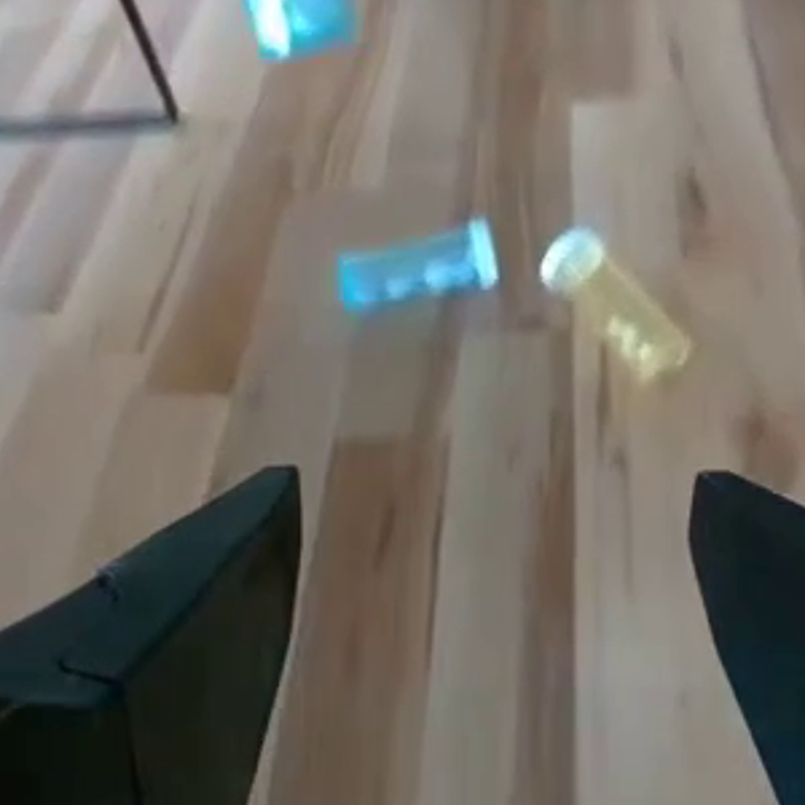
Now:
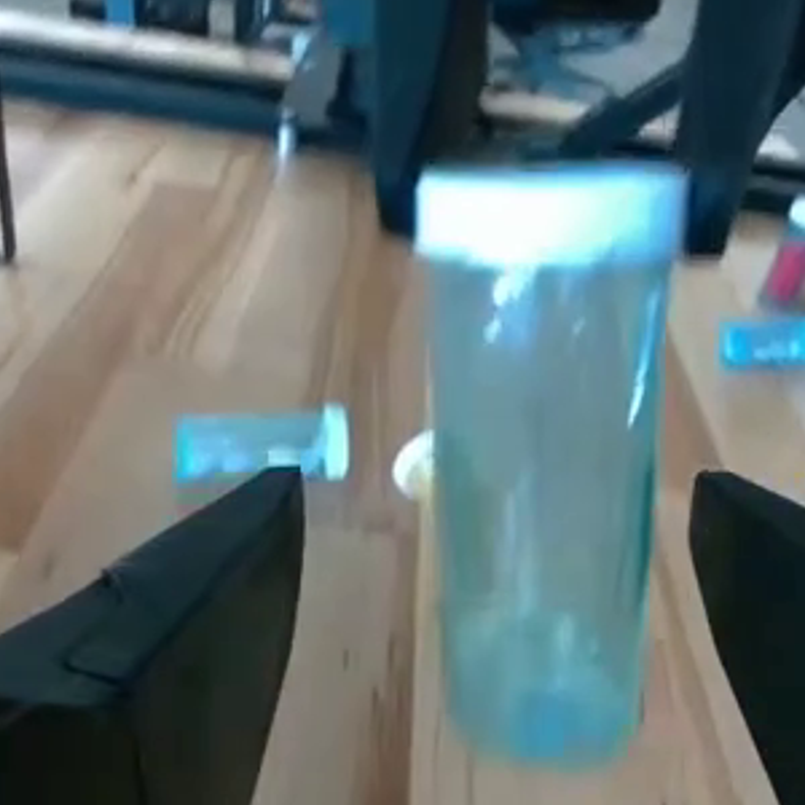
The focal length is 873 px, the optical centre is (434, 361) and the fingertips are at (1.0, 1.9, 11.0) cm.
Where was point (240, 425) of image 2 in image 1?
[394, 250]
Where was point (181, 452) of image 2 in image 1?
[346, 284]
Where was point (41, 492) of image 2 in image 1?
[239, 338]
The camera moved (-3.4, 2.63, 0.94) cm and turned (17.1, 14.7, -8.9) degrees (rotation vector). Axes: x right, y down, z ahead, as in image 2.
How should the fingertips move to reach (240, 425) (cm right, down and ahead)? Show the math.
In image 1: (394, 250)
Lens distortion: small
Corrected for the turn = (394, 250) rotated by (-17.1, -14.7, 8.9) degrees = (158, 490)
Shift in x = 158 − 240 = -82 px
Pixels from centre = 158 − 434 = -276 px
Depth = (focal length × move right − pixels from centre × move ahead) ÷ shift = (873 × (-3.4) − (-276) × 0.94) ÷ (-82) = (-2968.2 − (-259.44)) ÷ (-82) = -2708.76 ÷ (-82) = 33.0 cm
Right of the camera = (x − centre x) × depth ÷ focal length = (240 − 434) × 33.0 ÷ 873 = -7.3 cm
Down from the camera = (y − centre y) × depth ÷ focal length = (425 − 361) × 33.0 ÷ 873 = 2.4 cm
From the fingertips = (right, down, depth) − fingertips = (-7.3, 2.4, 33.0) − (1.0, 1.9, 11.0) = (-8.3, 0.5, 22.0) cm
Would closing now pinch that exact spot? no
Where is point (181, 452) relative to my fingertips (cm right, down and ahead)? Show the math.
In image 1: (346, 284)
Lens distortion: small
Corrected for the turn = (346, 284) rotated by (-17.1, -14.7, 8.9) degrees = (97, 519)
Shift in x = 97 − 181 = -84 px
Pixels from centre = 97 − 434 = -337 px
Depth = (focal length × move right − pixels from centre × move ahead) ÷ shift = (873 × (-3.4) − (-337) × 0.94) ÷ (-84) = (-2968.2 − (-316.78)) ÷ (-84) = -2651.42 ÷ (-84) = 31.6 cm
Right of the camera = (x − centre x) × depth ÷ focal length = (181 − 434) × 31.6 ÷ 873 = -9.2 cm
Down from the camera = (y − centre y) × depth ÷ focal length = (452 − 361) × 31.6 ÷ 873 = 3.3 cm
From the fingertips = (right, down, depth) − fingertips = (-9.2, 3.3, 31.6) − (1.0, 1.9, 11.0) = (-10.2, 1.4, 20.6) cm
Would closing now pinch that exact spot? no
